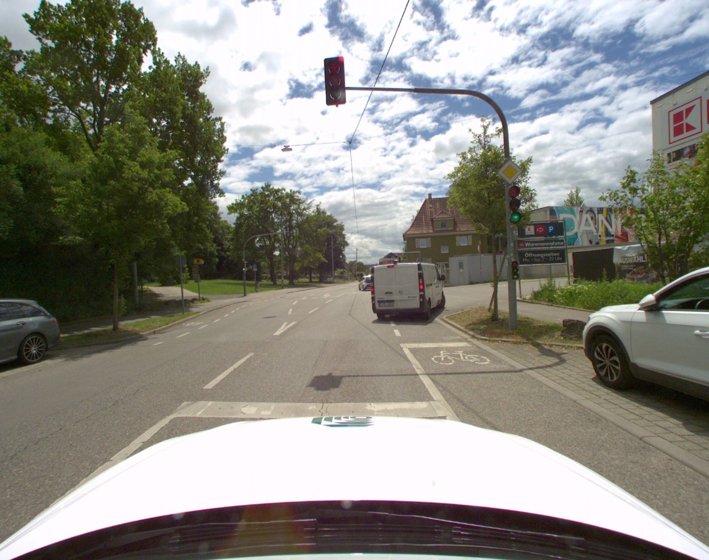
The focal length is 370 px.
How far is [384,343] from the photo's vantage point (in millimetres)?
8427

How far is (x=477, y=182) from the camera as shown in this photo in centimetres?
1063

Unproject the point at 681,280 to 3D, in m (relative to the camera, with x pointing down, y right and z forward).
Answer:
(0.00, 3.33, 3.97)

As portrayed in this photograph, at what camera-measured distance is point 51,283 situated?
13193mm

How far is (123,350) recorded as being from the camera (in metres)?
8.85

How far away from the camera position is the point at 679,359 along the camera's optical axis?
12.6ft

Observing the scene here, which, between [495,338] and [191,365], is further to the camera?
[495,338]

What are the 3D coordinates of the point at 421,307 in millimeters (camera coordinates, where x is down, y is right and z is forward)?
(878, 2113, 12053)

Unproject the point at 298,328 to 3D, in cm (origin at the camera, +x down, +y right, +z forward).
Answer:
(142, -171, 1102)

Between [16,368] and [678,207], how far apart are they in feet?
51.7

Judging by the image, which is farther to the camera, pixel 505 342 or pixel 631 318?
pixel 505 342

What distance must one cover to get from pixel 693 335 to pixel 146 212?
1356 cm

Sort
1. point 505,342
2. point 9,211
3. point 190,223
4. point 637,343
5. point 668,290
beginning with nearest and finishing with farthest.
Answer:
1. point 668,290
2. point 637,343
3. point 505,342
4. point 9,211
5. point 190,223

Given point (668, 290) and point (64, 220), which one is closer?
point (668, 290)

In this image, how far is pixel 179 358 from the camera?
718cm

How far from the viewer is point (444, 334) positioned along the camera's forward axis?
9.44 meters

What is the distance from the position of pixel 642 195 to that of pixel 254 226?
53013mm

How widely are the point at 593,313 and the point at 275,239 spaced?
59.2 metres

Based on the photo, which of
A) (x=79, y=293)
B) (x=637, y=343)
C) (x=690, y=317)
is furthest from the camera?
(x=79, y=293)

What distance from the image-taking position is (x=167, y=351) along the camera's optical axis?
8274 mm

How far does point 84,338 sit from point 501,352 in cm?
1089

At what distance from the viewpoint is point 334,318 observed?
44.0 ft

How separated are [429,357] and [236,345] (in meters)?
4.39
